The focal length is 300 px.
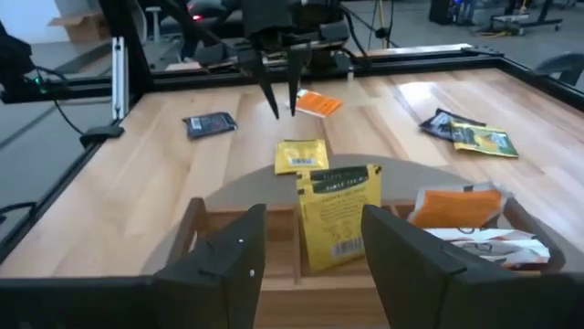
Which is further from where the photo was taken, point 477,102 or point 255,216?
point 477,102

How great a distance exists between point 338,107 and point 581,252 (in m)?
0.342

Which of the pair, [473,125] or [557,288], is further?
[473,125]

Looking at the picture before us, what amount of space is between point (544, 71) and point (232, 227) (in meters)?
0.655

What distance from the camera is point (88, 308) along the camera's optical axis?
3.5 centimetres

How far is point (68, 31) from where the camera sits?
429.8 centimetres

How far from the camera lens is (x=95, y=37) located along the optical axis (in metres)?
4.457

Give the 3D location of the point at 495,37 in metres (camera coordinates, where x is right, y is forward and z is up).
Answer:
(2.486, 3.540, 1.558)

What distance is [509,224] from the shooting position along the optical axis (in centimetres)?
20.7

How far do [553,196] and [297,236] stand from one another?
0.282m

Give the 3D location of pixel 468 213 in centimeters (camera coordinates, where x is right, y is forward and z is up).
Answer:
(13.2, 21.6, -3.5)

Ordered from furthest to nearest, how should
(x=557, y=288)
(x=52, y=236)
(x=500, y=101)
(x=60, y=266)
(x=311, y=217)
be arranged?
1. (x=500, y=101)
2. (x=52, y=236)
3. (x=60, y=266)
4. (x=311, y=217)
5. (x=557, y=288)

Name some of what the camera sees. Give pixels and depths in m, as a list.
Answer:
- upright yellow sachet (338,215): 0.223 m
- orange sachet (319,102): 0.500 m

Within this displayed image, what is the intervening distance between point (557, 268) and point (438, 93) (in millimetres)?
403

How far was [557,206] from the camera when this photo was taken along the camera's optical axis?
0.290 metres

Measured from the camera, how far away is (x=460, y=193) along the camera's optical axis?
0.707 feet

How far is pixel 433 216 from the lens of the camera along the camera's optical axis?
0.220 m

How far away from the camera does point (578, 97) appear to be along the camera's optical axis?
0.447m
